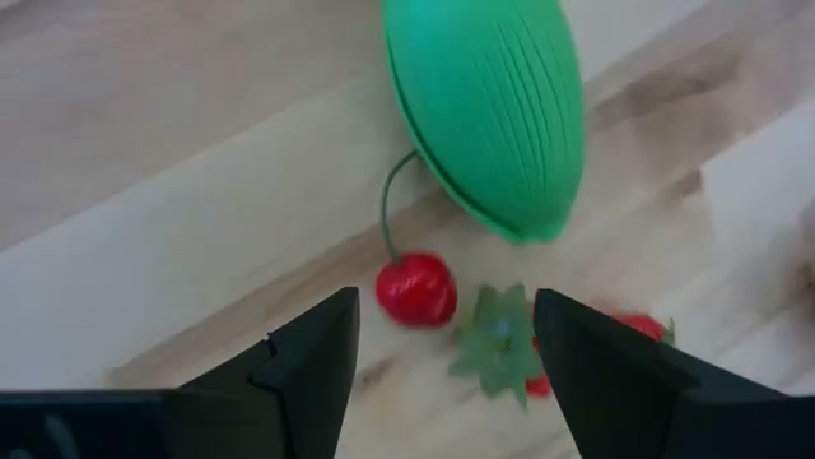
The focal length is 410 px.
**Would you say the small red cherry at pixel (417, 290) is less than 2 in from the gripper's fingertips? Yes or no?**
Yes

